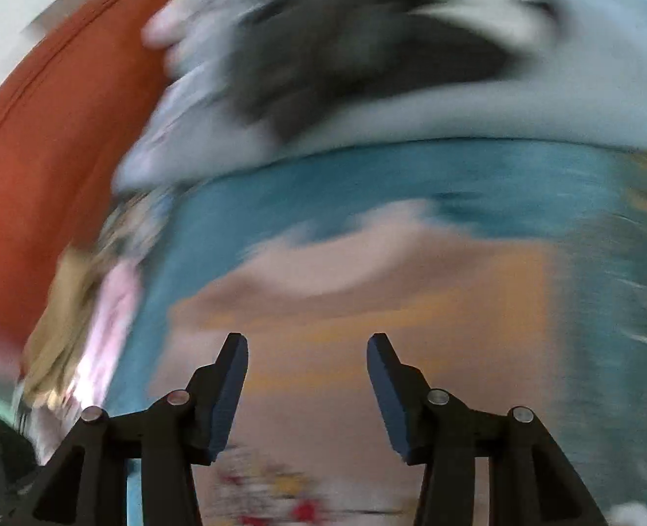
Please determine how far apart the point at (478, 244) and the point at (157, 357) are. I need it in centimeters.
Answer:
Around 39.7cm, point to point.
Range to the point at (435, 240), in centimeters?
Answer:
Approximately 21.5cm.
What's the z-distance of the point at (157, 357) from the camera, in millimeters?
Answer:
Its depth is about 351mm.
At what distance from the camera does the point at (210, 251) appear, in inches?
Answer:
It's about 14.9in away.
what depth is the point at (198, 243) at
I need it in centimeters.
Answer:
The camera is 40.3cm from the point at (198, 243).
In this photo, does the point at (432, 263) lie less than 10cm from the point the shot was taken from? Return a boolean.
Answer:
False
